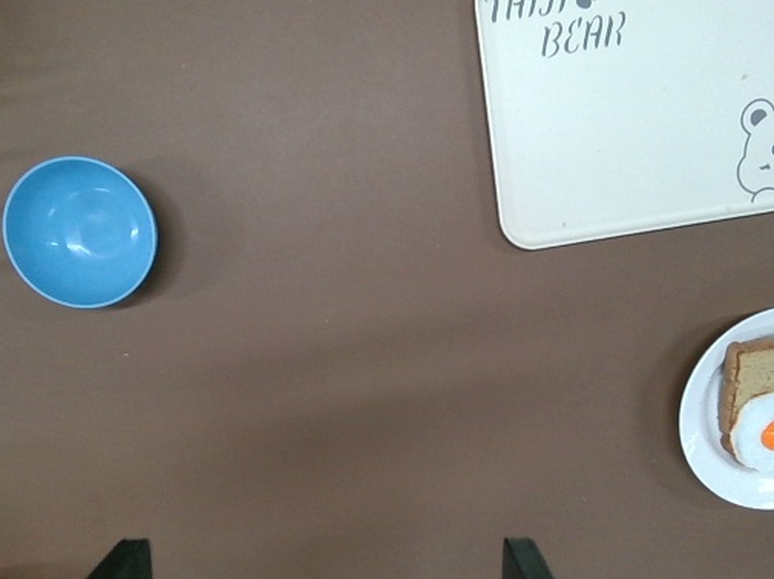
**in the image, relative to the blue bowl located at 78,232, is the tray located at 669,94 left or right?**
right

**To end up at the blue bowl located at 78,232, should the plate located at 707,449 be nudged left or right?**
left

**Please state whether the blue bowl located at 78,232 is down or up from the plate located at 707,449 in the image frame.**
up

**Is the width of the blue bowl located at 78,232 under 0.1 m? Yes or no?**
no

